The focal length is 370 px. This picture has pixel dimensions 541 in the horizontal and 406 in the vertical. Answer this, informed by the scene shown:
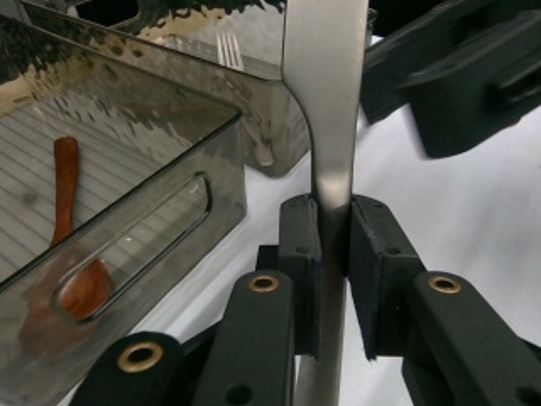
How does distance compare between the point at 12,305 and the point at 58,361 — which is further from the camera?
the point at 58,361

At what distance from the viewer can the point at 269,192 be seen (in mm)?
259

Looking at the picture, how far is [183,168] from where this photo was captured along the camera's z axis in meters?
0.169

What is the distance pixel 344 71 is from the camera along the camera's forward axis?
8.9 cm

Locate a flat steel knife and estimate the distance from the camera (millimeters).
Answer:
(325, 87), 90 millimeters

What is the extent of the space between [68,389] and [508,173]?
12.21 inches

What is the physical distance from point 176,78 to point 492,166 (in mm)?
246

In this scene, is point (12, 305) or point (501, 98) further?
point (12, 305)

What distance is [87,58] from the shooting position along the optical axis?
0.255 m

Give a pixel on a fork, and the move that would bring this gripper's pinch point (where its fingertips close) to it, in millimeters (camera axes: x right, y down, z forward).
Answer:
(230,51), offset (-62, -177, 302)

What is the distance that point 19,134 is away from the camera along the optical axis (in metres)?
0.306

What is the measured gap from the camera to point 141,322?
19.4 centimetres

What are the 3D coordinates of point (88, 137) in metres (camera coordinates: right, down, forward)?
(-0.143, -0.052, 0.301)

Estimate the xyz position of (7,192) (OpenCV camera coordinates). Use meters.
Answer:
(-0.177, -0.008, 0.261)

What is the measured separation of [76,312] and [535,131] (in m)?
0.365

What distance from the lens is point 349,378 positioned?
0.172m

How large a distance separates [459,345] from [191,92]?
19.2 cm

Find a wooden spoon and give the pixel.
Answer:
(68, 222)

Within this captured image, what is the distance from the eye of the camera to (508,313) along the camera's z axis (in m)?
0.192

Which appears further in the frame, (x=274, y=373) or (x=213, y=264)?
(x=213, y=264)
